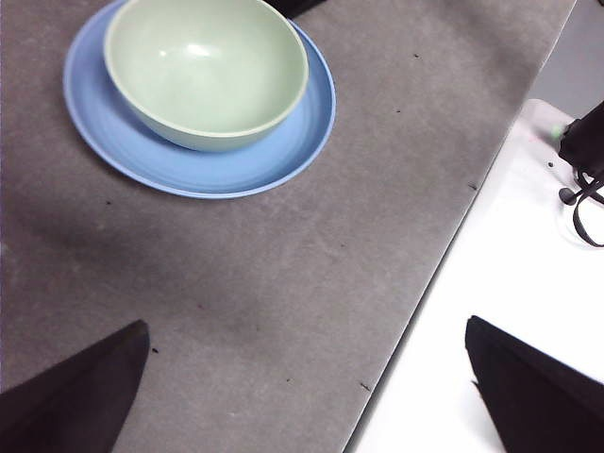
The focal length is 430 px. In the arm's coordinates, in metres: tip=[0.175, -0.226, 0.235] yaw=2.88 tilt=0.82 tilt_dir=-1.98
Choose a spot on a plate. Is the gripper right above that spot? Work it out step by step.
Plate: pixel (226, 161)
Spot straight below the gripper: (266, 392)
Offset right in the picture ≈ -0.042 m
Offset up in the picture ≈ 0.184 m
Picture right, in the arm's axes = (cos(yaw), sin(yaw)) = (cos(2.88), sin(2.88)) = (-0.966, 0.259)
Picture up, in the arm's axes = (-sin(yaw), cos(yaw)) = (-0.259, -0.966)
Move = offset right * picture right + offset up * picture up = -0.042 * (-0.966, 0.259) + 0.184 * (-0.259, -0.966) = (-0.007, -0.189) m
New position = tip + move = (0.175, -0.226) + (-0.007, -0.189) = (0.168, -0.415) m
Distance to move = sqrt((-0.007)^2 + (-0.189)^2) = 0.189 m
Lined up (within 0.02 m)? 0.189 >= 0.02, so no
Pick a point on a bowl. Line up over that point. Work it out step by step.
Bowl: pixel (203, 71)
Spot straight below the gripper: (266, 392)
Offset right in the picture ≈ -0.068 m
Offset up in the picture ≈ 0.267 m
Picture right, in the arm's axes = (cos(yaw), sin(yaw)) = (cos(2.88), sin(2.88)) = (-0.966, 0.259)
Picture up, in the arm's axes = (-sin(yaw), cos(yaw)) = (-0.259, -0.966)
Move = offset right * picture right + offset up * picture up = -0.068 * (-0.966, 0.259) + 0.267 * (-0.259, -0.966) = (-0.003, -0.276) m
New position = tip + move = (0.175, -0.226) + (-0.003, -0.276) = (0.172, -0.502) m
Distance to move = sqrt((-0.003)^2 + (-0.276)^2) = 0.276 m
Lined up already (within 0.02 m)? 0.276 >= 0.02, so no
